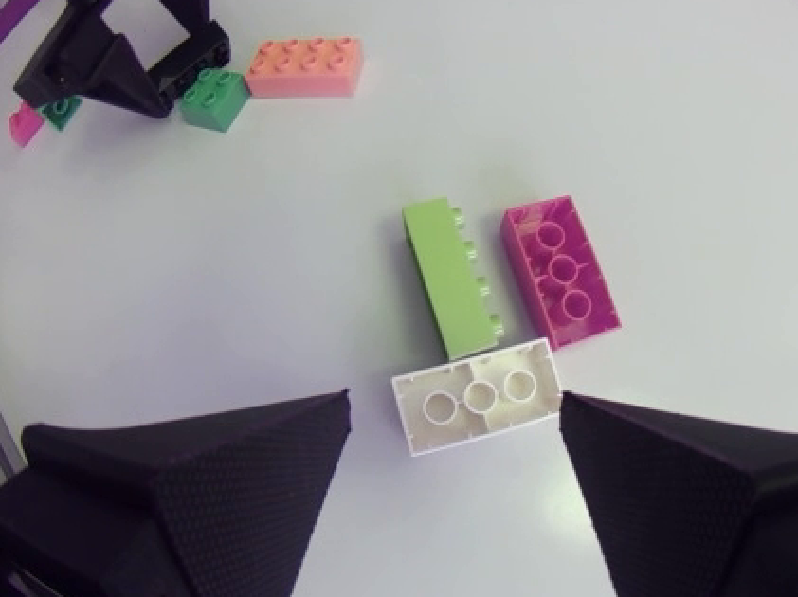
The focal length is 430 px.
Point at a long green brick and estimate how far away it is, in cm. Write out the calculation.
Location: (452, 273)
Edge pixels: (426, 200), (478, 351)
Apparent span = √((478 − 426)² + (351 − 200)²) = 160 px
Physical span ≈ 6.3 cm
Distance from the camera = focal length × physical span ÷ apparent span = 430 × 6.3 ÷ 160 = 16.9 cm
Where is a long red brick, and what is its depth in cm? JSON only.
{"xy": [560, 271], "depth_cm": 18.3}
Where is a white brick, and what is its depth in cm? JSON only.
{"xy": [480, 398], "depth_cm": 16.3}
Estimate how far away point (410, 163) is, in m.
0.210
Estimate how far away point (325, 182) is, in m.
0.205
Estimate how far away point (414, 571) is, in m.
0.159
